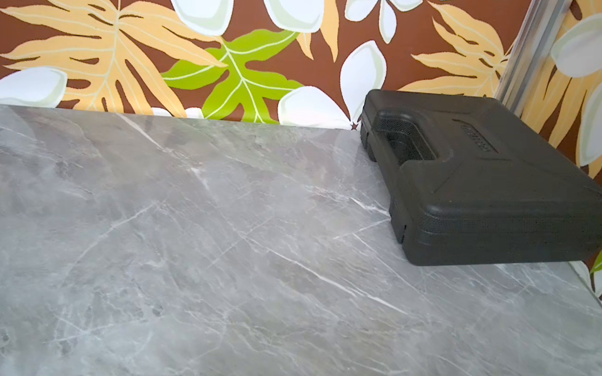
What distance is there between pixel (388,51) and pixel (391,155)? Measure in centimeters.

19.4 cm

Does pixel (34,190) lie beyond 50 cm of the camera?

no

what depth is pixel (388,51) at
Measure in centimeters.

44.2 cm

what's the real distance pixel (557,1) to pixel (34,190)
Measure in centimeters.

61.0 cm

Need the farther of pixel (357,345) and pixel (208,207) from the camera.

pixel (208,207)

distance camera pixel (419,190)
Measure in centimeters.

24.2 cm

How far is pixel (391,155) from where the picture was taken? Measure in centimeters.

31.7 cm

